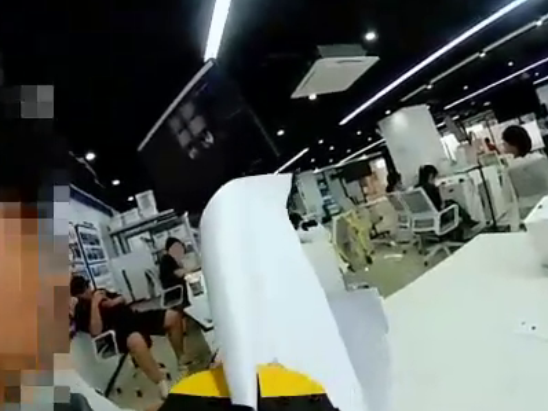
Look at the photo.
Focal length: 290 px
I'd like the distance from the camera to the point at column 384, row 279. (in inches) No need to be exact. 124
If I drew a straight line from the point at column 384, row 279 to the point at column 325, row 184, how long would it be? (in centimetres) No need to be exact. 248
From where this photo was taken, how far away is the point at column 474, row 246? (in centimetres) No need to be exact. 90
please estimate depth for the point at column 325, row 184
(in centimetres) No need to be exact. 527
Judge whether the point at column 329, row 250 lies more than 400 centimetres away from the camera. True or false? false
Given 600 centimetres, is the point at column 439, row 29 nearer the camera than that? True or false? true
